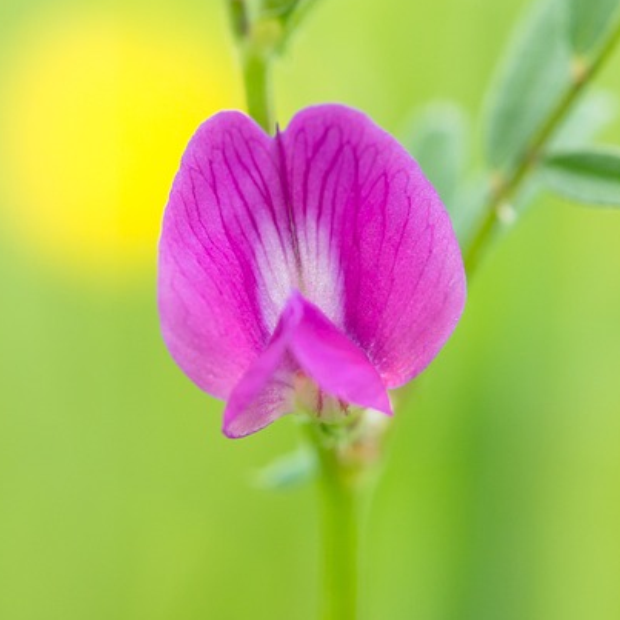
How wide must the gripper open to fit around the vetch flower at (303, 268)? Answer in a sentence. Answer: The estimated width of the vetch flower at (303, 268) is 0.015m.
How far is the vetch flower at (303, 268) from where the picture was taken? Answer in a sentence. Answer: The distance from the camera to the vetch flower at (303, 268) is 0.110m.
